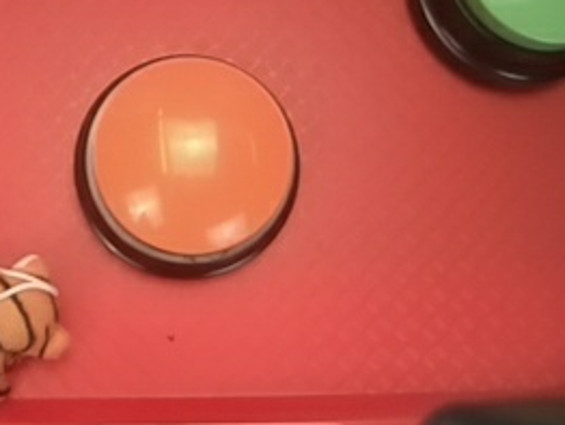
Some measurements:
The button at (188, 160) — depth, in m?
0.258
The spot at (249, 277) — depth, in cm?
28.9
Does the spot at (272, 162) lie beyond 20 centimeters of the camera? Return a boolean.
True
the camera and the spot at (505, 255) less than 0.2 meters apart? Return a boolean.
False
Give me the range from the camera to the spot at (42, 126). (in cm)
28.0
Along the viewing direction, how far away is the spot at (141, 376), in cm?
27.8
